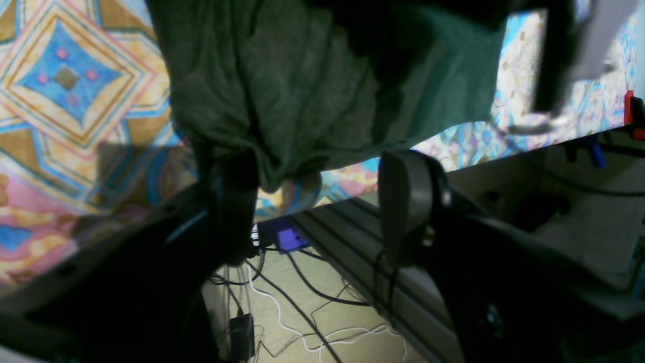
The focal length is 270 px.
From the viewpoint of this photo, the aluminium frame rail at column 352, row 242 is 0.260 meters away.
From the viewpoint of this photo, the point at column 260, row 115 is 0.134 meters away.
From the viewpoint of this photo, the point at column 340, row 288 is 1.327 meters away.
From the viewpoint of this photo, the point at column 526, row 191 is 1.932 meters away.
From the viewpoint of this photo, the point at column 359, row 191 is 0.211 meters away.
